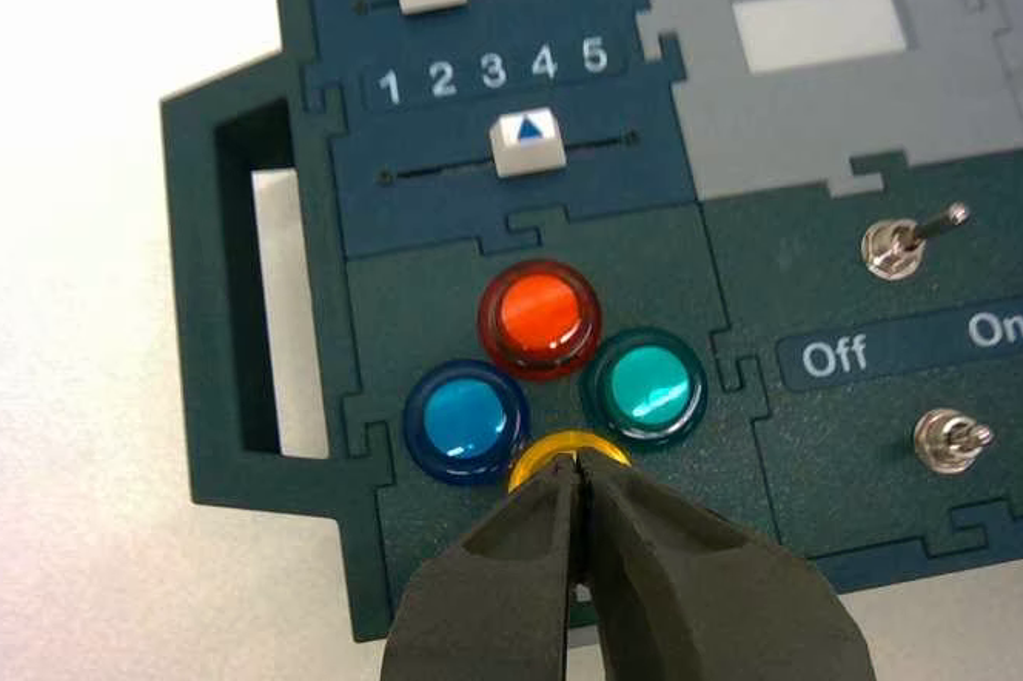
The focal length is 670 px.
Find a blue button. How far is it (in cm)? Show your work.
Pixel: (462, 418)
Edges: (430, 477), (497, 370)
Size in pixels = sqrt((497 - 430)^2 + (477 - 370)^2) = 126 px
True size: about 3.2 cm
Depth = focal length * true size / size in pixels = 670 * 3.2 / 126 = 17.0 cm
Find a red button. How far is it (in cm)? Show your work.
Pixel: (540, 315)
Edges: (478, 321), (601, 321)
Size in pixels = 601 - 478 = 123 px
True size: about 3.2 cm
Depth = focal length * true size / size in pixels = 670 * 3.2 / 123 = 17.4 cm
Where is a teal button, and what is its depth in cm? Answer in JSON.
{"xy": [644, 385], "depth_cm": 16.7}
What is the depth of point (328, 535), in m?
0.251
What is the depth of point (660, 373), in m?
0.168
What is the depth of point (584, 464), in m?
0.129
